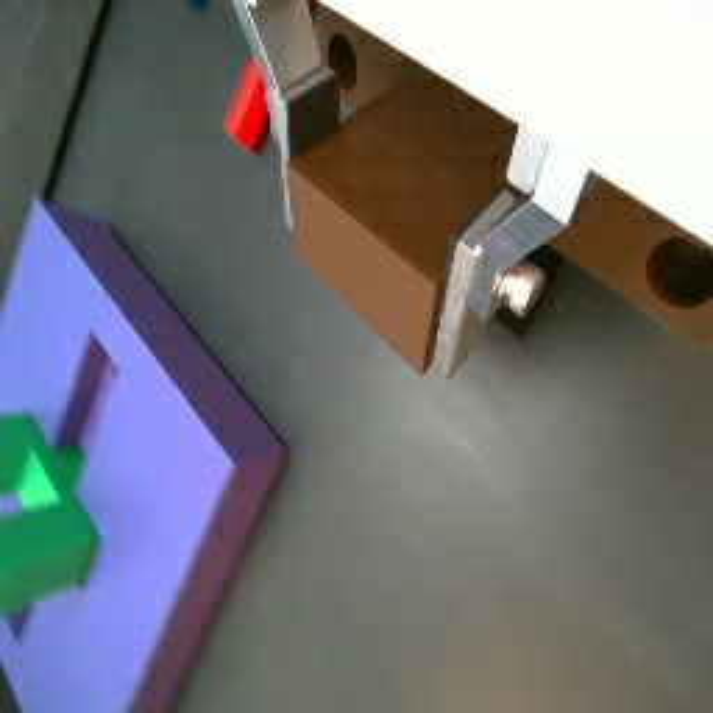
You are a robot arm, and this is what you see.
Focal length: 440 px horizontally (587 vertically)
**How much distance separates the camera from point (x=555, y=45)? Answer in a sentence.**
Looking through the camera, point (x=555, y=45) is about 6.3cm away.

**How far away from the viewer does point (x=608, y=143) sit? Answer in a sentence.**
In this image, the depth of point (x=608, y=143) is roughly 6.5cm.

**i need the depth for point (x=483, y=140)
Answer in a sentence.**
The camera sees point (x=483, y=140) at a depth of 15.5cm.

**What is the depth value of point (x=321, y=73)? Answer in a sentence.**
The range from the camera to point (x=321, y=73) is 14.5cm.

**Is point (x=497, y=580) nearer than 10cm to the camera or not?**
no

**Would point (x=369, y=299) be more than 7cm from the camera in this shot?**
yes

